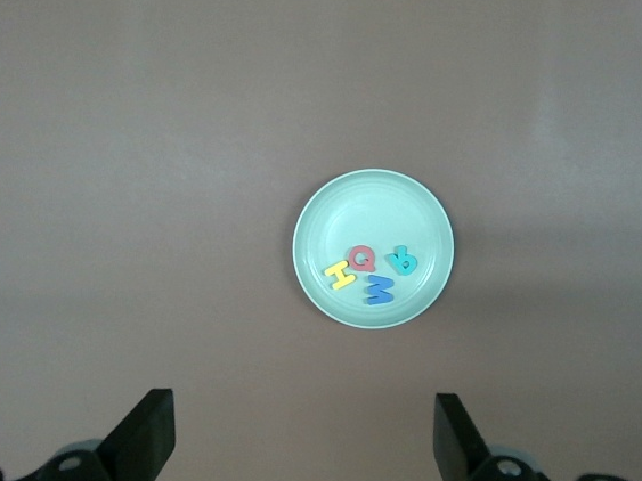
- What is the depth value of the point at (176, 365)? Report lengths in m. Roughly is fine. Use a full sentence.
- The depth of the point at (176, 365) is 0.59 m.
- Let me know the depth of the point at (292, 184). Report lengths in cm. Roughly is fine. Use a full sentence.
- In camera coordinates, the point at (292, 184) has a depth of 57 cm.
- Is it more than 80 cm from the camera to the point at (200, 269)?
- nope
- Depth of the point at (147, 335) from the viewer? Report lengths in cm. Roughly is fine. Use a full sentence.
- The point at (147, 335) sits 59 cm from the camera.
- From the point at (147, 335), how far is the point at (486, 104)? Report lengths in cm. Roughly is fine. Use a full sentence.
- The straight-line distance between the point at (147, 335) and the point at (486, 104) is 53 cm.
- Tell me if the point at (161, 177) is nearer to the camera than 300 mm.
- nope
